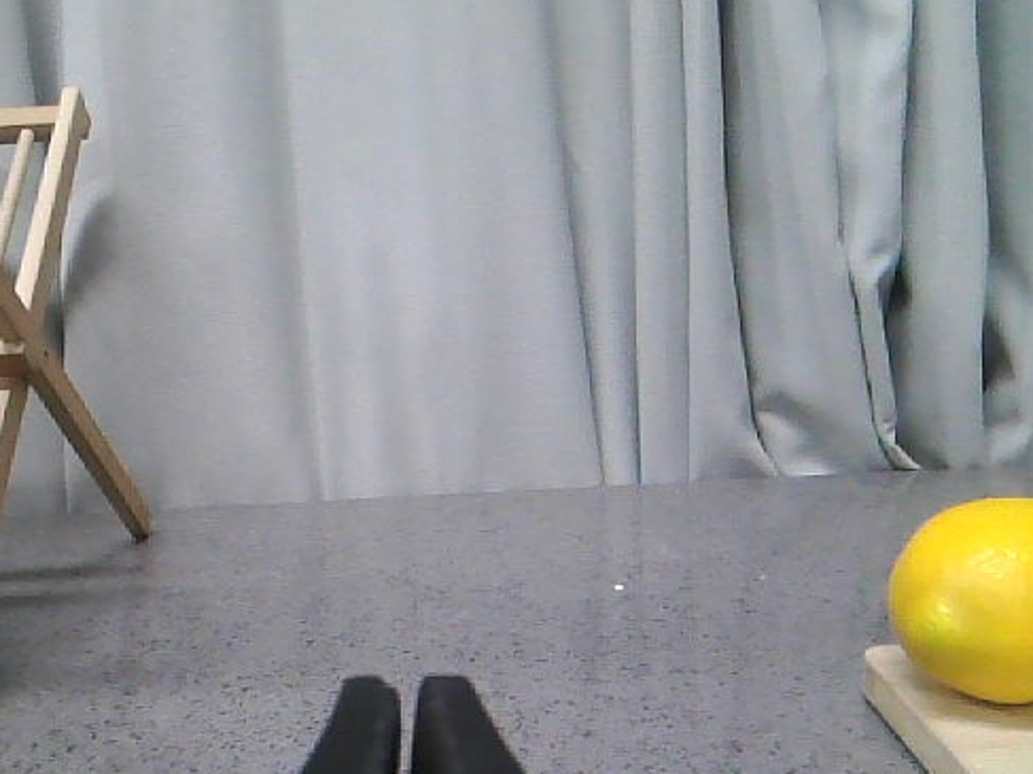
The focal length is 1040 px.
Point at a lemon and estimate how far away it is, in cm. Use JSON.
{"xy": [989, 575], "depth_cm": 32.3}
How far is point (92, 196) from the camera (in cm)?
67.5
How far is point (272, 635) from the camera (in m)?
0.50
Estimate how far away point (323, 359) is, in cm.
72.8
